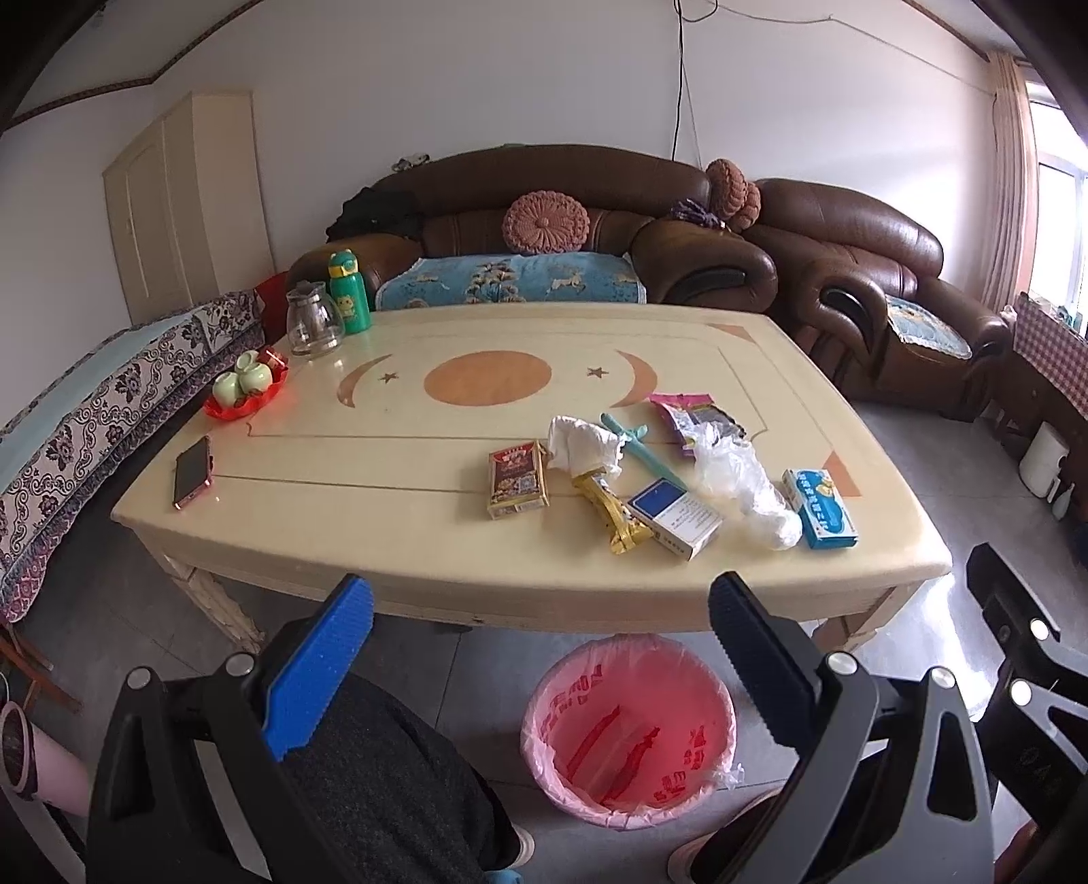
### how far away is the green bottle near (x=349, y=293) from the camera in this shot
83.1 cm

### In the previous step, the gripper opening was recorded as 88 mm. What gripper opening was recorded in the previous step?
The recorded gripper opening was 88 mm.

### Estimate the camera's range to the blue medicine box near (x=820, y=508).
38.0 cm

### What's the actual width across the crumpled white tissue near (x=583, y=444)?
5.9 cm

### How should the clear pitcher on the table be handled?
Grip gently and keep it upright.

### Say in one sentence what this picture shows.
The picture shows a living room table scattered with small items, seen from behind a pair of grippers with a lined bin below.

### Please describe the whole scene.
A cream table with a decorated top stands in a living room, with small boxes, wrappers, a phone and a few containers on it. Brown sofas sit behind the table, and a patterned covered seat or bed runs along the left side. A bin with a pink liner is on the grey floor in front, between two gripper jaws.

